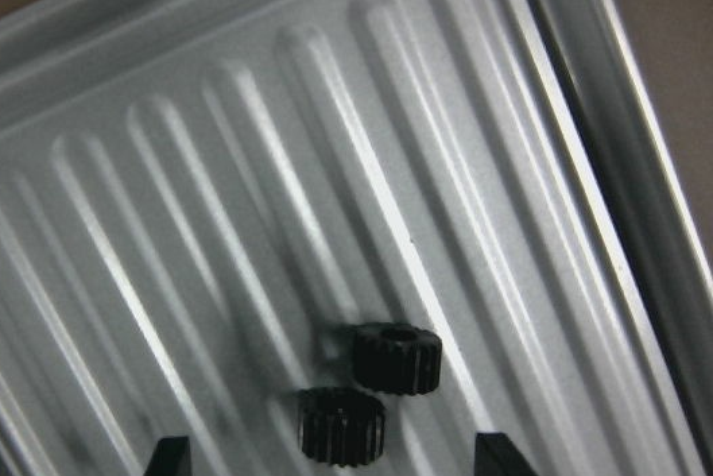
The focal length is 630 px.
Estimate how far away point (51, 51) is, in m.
0.153
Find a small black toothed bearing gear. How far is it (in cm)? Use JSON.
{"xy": [396, 356], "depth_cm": 14.7}
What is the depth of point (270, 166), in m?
0.161
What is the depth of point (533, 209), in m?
0.166
